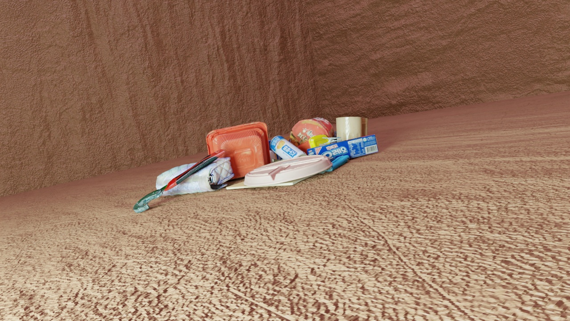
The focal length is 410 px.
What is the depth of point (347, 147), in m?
1.163
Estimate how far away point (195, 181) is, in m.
1.087
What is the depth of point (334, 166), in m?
1.058
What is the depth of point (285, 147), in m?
1.452
